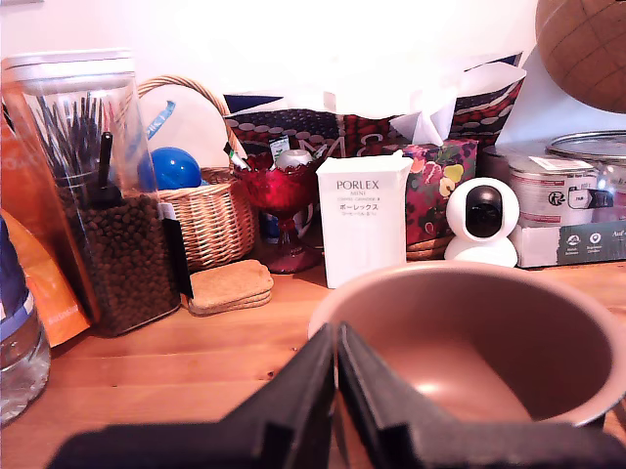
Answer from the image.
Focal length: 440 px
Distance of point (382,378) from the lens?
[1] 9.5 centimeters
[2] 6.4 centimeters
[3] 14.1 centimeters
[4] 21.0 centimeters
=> [1] 9.5 centimeters
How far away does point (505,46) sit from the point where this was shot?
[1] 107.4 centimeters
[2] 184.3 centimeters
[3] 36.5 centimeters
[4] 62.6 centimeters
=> [4] 62.6 centimeters
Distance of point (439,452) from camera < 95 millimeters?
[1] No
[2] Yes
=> [2] Yes
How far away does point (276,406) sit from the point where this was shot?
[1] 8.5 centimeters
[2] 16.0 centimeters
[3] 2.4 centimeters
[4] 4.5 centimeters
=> [1] 8.5 centimeters
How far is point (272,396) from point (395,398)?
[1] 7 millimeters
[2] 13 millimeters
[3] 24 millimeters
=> [3] 24 millimeters
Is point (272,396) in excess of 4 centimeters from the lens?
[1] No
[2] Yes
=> [2] Yes
